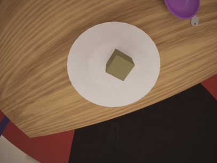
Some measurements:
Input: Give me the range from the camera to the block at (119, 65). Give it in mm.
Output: 189
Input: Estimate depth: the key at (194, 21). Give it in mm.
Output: 170
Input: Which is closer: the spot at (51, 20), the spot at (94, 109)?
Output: spot at (51, 20)
